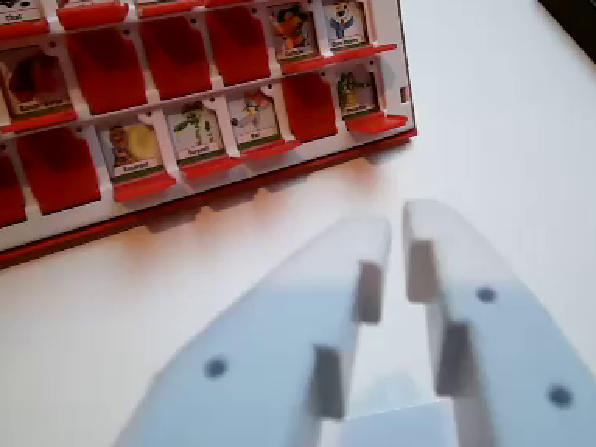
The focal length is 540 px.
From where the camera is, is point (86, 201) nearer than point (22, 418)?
No

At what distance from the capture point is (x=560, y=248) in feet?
0.983

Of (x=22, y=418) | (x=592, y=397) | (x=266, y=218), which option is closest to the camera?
(x=592, y=397)

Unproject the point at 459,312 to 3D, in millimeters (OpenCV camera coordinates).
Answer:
(23, 12, 76)

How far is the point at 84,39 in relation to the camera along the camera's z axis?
0.799ft

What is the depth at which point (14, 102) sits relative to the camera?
0.249m

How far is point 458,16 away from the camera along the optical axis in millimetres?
384

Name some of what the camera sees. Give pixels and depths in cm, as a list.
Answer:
- plain white tabletop (571, 193): 31.8 cm
- red flap-board game (120, 53): 25.0 cm

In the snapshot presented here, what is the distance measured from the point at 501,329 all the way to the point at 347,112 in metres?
0.247

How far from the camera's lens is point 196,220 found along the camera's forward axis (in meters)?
0.289

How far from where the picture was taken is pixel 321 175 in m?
0.308

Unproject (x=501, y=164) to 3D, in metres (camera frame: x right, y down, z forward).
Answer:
(0.126, -0.036, 0.324)

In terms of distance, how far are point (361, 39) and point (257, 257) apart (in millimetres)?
136

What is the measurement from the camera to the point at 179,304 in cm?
26.8

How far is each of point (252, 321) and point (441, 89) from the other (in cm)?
30.9

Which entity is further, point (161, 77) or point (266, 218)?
point (266, 218)

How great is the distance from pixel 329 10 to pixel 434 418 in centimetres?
21.1

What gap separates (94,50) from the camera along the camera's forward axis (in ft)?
0.808
